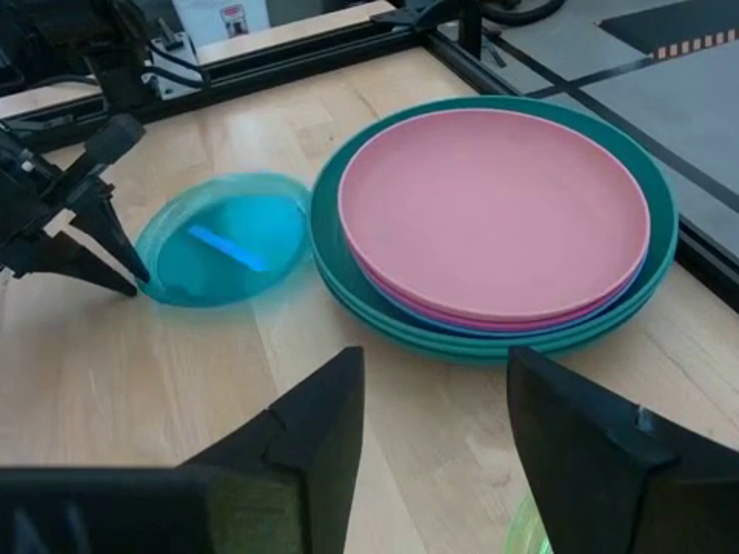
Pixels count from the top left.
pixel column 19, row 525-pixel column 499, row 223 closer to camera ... pixel column 19, row 525
